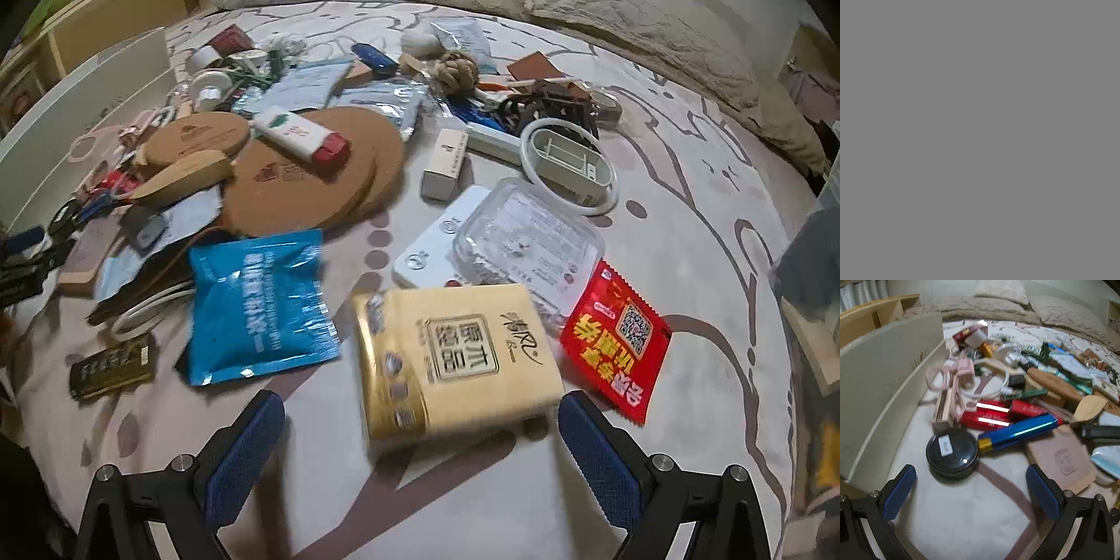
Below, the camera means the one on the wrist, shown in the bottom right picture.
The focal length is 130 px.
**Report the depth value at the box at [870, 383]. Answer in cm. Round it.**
8 cm

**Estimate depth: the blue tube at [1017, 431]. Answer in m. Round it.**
0.12 m

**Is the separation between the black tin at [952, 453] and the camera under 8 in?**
yes

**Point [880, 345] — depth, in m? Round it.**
0.08 m

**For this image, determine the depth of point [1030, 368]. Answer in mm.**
185 mm

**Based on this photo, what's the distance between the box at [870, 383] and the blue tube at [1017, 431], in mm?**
139 mm

